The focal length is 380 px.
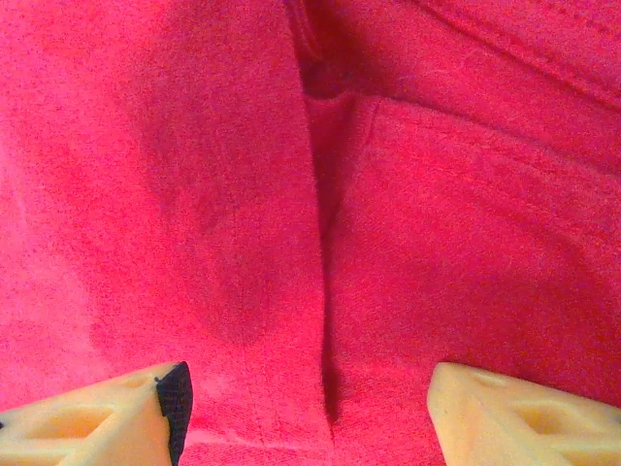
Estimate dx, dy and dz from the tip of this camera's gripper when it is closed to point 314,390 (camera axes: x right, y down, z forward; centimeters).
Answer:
(0.0, 0.4, 0.4)

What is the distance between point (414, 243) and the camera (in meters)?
0.086

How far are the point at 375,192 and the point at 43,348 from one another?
120 mm

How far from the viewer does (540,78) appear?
0.235 feet

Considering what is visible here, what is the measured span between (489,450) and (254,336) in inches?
2.24

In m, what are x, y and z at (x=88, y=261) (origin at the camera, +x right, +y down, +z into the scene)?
(-0.063, 0.007, 0.108)

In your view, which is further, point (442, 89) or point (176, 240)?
point (176, 240)

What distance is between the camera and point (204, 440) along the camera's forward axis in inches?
4.37

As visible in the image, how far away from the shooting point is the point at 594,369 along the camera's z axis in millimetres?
77

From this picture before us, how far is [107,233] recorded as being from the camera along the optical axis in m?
0.105

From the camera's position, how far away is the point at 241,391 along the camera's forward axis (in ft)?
0.335

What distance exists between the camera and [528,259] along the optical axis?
80 millimetres

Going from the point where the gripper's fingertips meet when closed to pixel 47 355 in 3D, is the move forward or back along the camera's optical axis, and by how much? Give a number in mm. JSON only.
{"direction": "forward", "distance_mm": 32}

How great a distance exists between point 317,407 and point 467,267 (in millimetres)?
52

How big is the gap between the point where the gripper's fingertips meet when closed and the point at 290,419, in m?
0.016

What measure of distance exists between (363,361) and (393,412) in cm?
1.5

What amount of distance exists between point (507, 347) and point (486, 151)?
43mm

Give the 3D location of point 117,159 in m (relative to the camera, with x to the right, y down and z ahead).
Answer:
(-0.051, -0.020, 0.100)

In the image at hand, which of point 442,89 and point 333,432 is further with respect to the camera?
point 333,432

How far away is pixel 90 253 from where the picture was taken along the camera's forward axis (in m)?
0.108

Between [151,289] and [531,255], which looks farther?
[151,289]

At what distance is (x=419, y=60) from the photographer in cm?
7.7

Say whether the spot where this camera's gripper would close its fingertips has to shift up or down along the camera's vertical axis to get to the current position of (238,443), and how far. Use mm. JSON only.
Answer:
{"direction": "down", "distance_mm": 23}

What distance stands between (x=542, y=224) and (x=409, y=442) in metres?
0.061

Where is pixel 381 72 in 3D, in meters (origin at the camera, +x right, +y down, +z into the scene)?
(0.015, -0.034, 0.079)
